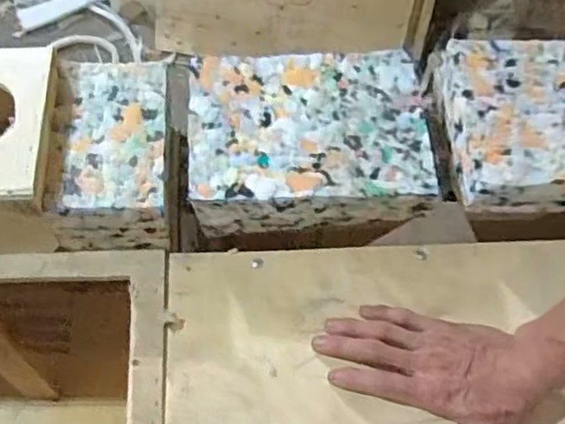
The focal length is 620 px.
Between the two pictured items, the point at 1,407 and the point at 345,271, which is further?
the point at 1,407

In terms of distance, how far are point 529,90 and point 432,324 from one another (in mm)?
243

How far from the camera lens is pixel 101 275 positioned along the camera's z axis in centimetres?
56.9

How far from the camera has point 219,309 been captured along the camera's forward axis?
0.565m

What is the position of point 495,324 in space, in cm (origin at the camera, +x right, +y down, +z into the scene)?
(18.8, 10.1, 55.9)

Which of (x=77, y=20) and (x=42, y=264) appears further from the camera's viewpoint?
(x=77, y=20)

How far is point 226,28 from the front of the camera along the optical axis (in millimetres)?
1357

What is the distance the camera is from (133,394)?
51.2 cm

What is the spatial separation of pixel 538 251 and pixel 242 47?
3.026 ft

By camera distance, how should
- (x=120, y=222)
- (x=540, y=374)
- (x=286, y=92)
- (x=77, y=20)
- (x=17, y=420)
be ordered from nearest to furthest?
(x=540, y=374) → (x=120, y=222) → (x=286, y=92) → (x=17, y=420) → (x=77, y=20)

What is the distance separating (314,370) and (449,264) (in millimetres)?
171

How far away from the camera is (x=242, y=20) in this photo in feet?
4.390

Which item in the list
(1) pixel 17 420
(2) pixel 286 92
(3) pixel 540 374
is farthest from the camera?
(1) pixel 17 420

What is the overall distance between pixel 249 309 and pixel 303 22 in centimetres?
89.1

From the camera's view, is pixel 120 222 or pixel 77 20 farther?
pixel 77 20

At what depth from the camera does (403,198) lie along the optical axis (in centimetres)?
55.8

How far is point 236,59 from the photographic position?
62.1 cm

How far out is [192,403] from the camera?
0.515 metres

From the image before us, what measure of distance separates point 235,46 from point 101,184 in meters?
0.916

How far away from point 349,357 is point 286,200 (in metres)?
0.147

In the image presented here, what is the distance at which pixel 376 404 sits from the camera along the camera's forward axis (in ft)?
1.718

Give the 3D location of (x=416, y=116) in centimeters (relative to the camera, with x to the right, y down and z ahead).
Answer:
(12.2, -8.7, 58.9)

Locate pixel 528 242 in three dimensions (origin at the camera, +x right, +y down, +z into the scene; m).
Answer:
(0.238, 0.030, 0.622)
